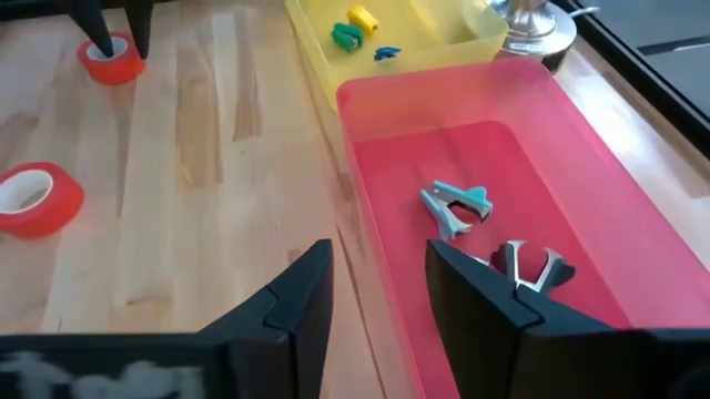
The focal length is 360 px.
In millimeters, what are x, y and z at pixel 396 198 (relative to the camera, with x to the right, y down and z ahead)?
(37, 1, 313)

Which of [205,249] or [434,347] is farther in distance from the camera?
[205,249]

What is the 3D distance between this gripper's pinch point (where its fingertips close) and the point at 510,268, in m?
0.178

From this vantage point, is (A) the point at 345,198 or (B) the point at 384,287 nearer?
(B) the point at 384,287

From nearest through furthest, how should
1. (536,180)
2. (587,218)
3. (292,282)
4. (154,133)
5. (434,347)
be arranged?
(292,282) < (434,347) < (587,218) < (536,180) < (154,133)

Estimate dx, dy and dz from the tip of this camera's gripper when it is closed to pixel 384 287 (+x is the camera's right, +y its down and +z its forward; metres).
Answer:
(0.012, 0.048, 0.160)

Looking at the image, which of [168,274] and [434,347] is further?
[168,274]

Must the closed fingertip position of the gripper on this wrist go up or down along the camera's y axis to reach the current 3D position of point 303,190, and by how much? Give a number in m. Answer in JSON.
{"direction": "up", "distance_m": 0.025}

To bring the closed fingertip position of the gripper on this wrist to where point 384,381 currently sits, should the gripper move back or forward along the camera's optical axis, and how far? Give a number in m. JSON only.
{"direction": "forward", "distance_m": 0.125}

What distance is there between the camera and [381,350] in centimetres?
24.5

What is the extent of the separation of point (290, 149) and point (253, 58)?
0.150 metres

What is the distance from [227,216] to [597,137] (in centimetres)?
29.5

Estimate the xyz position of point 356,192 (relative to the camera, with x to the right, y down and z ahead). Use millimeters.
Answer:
(2, -5, 312)

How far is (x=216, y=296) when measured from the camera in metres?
0.265

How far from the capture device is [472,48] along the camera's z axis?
331 mm

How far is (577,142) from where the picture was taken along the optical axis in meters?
0.287

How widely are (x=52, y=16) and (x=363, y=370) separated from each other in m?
0.577

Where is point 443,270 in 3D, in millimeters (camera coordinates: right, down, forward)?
(25, 20, 100)

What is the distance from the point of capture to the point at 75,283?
0.886 ft

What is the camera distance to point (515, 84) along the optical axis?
33.0 cm

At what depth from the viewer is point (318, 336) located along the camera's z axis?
8.1cm

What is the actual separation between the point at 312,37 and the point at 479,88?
6.60 inches

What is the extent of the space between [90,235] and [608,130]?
48.5 cm

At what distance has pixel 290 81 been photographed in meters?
0.396

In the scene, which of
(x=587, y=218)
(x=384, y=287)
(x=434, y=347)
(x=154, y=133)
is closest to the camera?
(x=434, y=347)

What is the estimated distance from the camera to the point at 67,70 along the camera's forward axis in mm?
407

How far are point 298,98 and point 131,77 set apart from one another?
192mm
